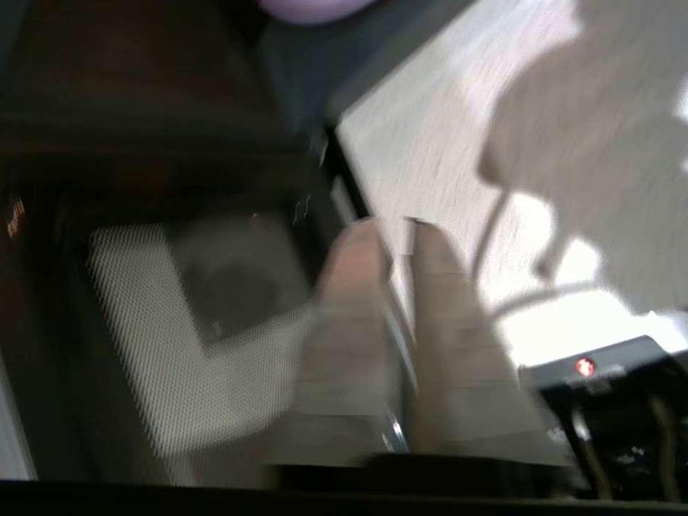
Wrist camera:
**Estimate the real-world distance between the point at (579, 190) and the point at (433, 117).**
Approximately 0.116 meters

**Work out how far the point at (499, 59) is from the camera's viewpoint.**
Approximately 0.311 meters

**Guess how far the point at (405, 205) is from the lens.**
Approximately 0.369 meters

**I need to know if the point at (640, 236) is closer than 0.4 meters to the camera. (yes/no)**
Yes

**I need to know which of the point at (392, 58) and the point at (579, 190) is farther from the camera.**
The point at (392, 58)

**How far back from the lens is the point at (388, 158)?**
Approximately 0.371 meters

